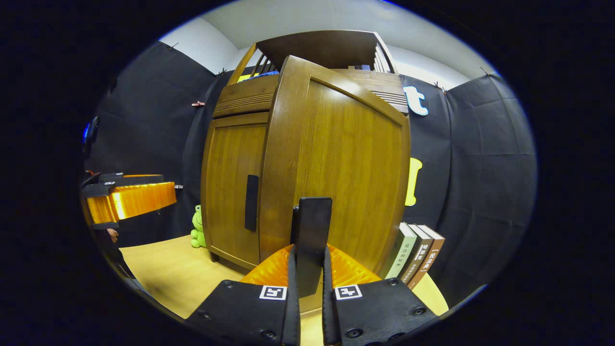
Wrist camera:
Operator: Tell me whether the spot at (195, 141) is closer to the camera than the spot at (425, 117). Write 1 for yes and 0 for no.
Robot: 0
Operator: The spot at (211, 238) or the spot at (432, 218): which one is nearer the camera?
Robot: the spot at (211, 238)
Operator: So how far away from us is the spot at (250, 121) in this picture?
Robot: approximately 15 inches
